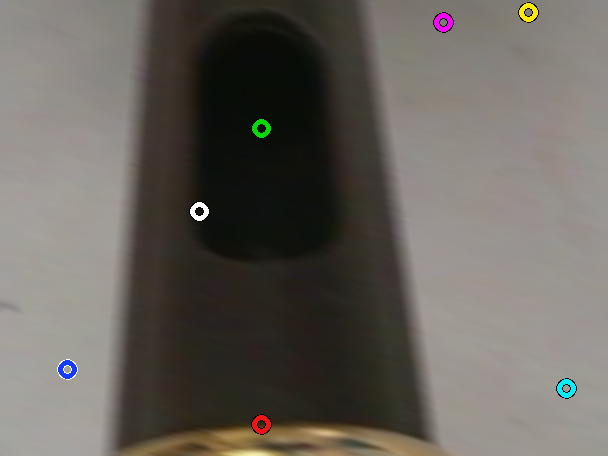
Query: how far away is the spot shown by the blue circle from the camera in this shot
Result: 190 mm
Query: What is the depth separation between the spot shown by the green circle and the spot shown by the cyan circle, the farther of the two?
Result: 94 mm
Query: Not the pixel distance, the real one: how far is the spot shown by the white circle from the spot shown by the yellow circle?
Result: 151 mm
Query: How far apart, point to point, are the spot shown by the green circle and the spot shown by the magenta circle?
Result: 136 mm
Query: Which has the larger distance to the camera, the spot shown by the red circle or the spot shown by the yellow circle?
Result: the spot shown by the yellow circle
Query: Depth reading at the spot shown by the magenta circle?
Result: 209 mm
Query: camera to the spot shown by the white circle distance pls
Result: 76 mm
